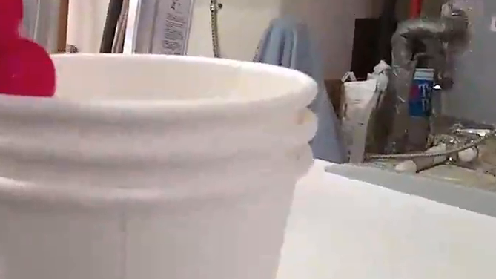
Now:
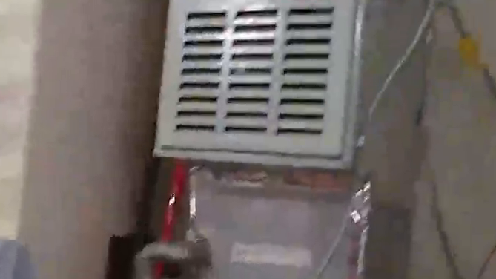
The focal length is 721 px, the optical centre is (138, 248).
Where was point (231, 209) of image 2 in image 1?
out of view
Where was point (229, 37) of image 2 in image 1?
out of view
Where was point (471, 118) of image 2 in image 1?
out of view
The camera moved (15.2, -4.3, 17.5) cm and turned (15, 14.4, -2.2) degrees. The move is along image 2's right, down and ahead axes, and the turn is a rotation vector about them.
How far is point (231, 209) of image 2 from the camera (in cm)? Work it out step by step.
Same point in image 1: out of view, so can't triangulate
Estimated depth ≈ 141.9 cm
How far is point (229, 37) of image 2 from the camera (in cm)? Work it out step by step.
Same point in image 1: out of view, so can't triangulate
Estimated depth ≈ 124.4 cm
